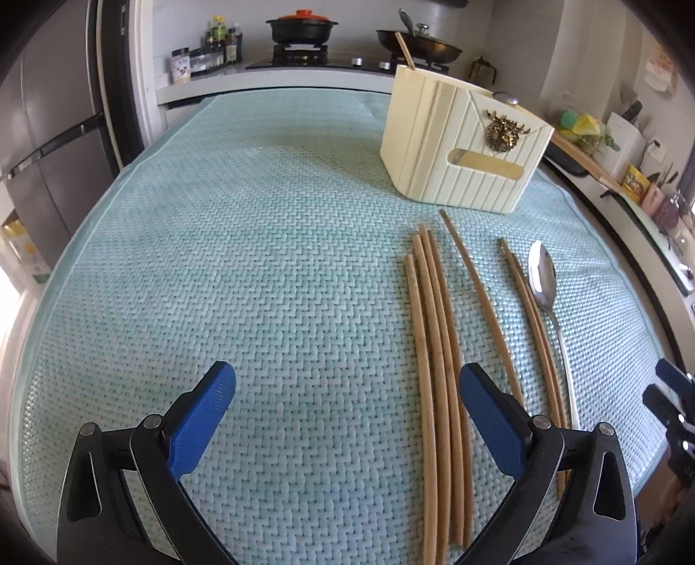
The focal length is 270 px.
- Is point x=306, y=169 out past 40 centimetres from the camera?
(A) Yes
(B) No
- B
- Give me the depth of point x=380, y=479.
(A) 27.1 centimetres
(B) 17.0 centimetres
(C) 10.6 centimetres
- C
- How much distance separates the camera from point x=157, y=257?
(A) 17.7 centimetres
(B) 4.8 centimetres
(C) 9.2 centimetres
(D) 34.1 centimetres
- A
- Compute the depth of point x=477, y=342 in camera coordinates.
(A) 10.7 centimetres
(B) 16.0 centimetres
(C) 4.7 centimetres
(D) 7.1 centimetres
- B
